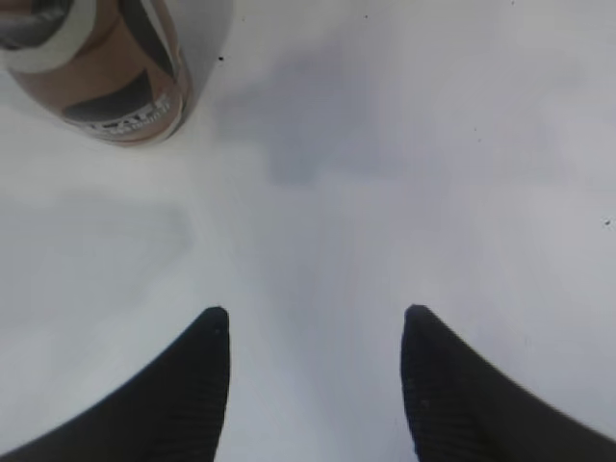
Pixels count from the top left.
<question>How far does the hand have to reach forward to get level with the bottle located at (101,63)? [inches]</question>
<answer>1.7 inches</answer>
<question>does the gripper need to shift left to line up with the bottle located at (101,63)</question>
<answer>yes</answer>
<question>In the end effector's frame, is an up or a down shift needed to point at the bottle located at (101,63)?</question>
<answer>up</answer>
